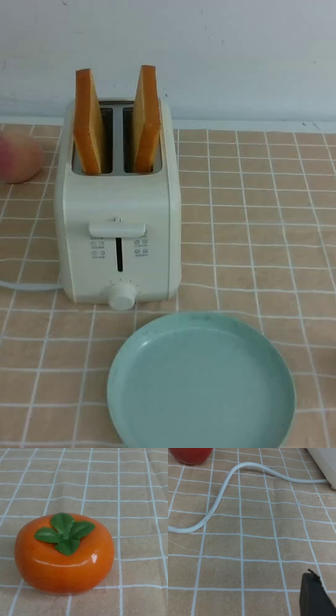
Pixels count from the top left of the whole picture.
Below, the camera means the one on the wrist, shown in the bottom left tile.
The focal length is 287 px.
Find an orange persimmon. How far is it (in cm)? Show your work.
Pixel: (63, 553)
Opposite edges: (14, 553), (113, 553)
Size in the image = 113 - 14 = 99 px
Actual size ~ 8.7 cm
Depth = focal length * actual size / size in the image = 287 * 8.7 / 99 = 25.2 cm
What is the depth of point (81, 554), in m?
0.244
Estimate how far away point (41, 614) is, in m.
0.256
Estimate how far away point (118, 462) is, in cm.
48.0
